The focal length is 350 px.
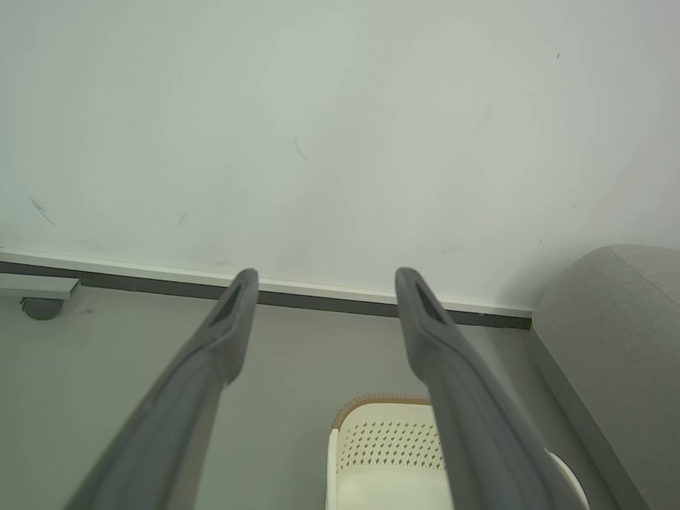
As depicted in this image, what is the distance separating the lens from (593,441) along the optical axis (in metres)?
0.580

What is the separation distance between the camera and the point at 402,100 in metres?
0.605

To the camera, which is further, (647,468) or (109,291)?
(109,291)

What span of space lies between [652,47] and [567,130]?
0.606 feet

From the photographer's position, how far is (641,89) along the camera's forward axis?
63.7 cm

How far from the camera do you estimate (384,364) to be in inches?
28.45

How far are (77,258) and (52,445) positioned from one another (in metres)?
0.374

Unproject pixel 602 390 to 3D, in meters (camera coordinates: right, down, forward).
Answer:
(0.444, 0.229, 0.572)

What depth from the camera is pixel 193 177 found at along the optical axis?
62.6 cm

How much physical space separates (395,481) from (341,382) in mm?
194

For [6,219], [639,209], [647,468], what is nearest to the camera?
[647,468]

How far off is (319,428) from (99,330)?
0.462 metres

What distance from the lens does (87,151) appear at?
0.581 metres

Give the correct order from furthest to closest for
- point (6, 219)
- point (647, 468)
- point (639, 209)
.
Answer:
point (639, 209) > point (6, 219) > point (647, 468)

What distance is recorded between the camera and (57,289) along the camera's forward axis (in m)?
0.595

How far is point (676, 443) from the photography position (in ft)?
1.481

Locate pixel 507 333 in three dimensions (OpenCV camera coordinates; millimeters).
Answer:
(426, 200, 878)

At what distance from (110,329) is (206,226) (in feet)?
0.903

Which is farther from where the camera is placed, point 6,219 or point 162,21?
point 6,219

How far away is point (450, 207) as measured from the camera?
0.717 m

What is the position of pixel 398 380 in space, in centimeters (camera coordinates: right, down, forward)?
(12.0, 25.6, 69.5)

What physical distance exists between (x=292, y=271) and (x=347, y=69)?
402 millimetres

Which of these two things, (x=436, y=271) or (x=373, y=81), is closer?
(x=373, y=81)
